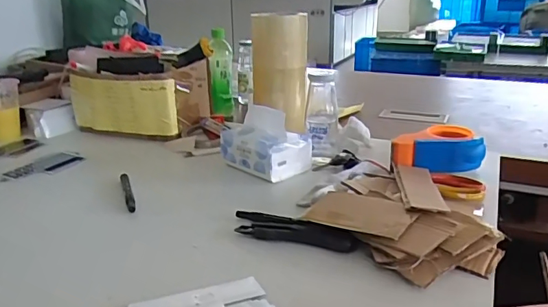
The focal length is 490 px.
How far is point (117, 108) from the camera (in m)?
0.998
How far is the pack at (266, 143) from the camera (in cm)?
85.5
